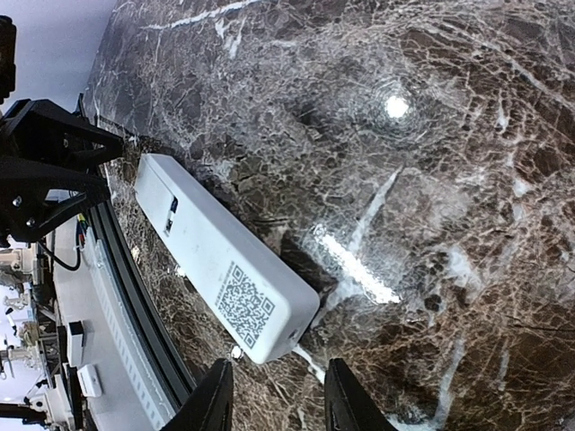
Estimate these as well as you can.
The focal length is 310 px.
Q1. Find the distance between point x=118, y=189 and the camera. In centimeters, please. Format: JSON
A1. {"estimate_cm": 28.8}

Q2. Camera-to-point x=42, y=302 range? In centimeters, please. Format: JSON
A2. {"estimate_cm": 252.3}

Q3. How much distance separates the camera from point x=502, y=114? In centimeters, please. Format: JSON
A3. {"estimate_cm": 7.4}

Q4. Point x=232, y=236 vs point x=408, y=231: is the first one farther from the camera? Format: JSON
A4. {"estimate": true}

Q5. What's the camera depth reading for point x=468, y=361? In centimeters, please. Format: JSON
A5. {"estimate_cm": 7.8}

